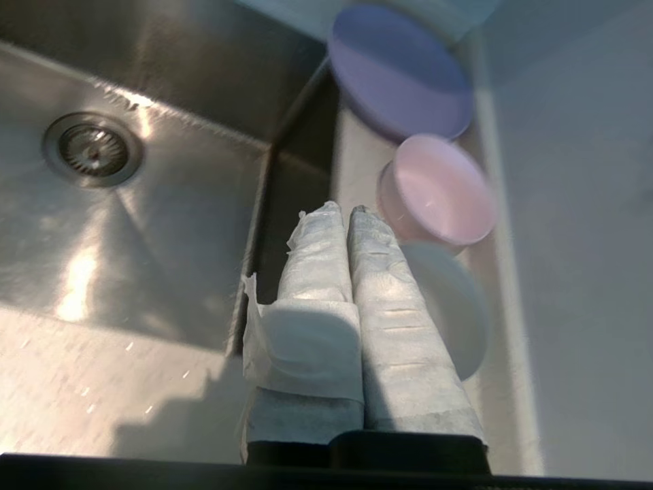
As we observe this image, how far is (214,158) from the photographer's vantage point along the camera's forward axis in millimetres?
648

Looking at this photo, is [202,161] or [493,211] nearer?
[493,211]

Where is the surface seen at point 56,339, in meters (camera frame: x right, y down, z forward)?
(-0.173, 0.061, 0.269)

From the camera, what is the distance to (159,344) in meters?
0.300

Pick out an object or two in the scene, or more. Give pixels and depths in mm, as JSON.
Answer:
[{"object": "plate", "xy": [400, 71], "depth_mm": 536}, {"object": "cup", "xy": [439, 191], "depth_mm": 486}, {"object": "drain strainer", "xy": [92, 148], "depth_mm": 566}]

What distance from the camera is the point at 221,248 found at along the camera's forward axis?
0.584 meters

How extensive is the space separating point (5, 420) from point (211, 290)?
0.314 m

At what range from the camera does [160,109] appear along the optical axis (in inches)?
24.96

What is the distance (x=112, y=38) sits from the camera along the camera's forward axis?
546mm

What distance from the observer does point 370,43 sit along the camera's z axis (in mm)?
531

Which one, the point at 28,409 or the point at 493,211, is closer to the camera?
the point at 28,409

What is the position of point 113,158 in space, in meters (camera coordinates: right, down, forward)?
(-0.288, -0.117, 0.574)

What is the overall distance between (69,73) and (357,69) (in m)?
0.407

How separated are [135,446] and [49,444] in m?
0.048

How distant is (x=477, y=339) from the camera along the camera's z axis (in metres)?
0.394

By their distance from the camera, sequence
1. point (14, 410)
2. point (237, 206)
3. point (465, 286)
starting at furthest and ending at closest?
point (237, 206), point (465, 286), point (14, 410)

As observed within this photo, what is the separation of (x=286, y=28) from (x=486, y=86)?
10.55 inches

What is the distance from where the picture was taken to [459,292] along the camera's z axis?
41.1 centimetres
